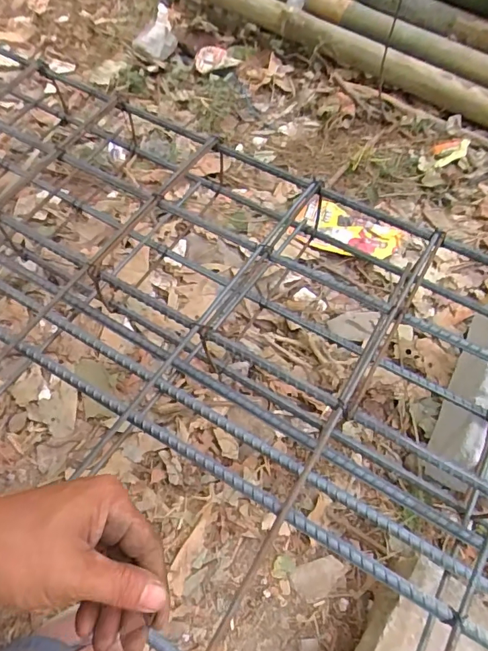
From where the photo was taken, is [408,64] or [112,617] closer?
[112,617]

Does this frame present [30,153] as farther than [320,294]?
Yes

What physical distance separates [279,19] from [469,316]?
76.4 cm

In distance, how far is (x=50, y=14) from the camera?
1.023 metres

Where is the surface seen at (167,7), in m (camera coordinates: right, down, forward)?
(-0.184, -0.758, 1.095)

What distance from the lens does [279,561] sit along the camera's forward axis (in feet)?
1.664

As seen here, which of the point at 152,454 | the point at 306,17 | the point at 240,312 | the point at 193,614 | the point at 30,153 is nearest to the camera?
the point at 193,614

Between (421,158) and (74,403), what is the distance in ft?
2.419

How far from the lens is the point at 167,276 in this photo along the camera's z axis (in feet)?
2.345

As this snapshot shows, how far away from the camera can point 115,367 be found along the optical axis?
24.50 inches

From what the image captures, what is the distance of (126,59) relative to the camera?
96.5cm

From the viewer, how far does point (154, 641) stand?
345 millimetres

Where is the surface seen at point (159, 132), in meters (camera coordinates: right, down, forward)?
(-0.159, -0.365, 0.867)

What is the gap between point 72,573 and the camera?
252 millimetres

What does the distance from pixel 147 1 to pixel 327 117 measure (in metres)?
0.546

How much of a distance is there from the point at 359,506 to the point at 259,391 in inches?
6.21

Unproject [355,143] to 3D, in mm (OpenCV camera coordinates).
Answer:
(213, -346, 874)

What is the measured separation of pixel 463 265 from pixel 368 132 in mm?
331

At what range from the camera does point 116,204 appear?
767 millimetres

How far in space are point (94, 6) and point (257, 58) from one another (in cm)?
42.0

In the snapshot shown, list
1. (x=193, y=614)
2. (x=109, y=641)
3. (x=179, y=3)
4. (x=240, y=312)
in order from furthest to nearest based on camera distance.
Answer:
(x=179, y=3), (x=240, y=312), (x=193, y=614), (x=109, y=641)

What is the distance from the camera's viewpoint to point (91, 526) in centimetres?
27.3

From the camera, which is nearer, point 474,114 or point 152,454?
point 152,454
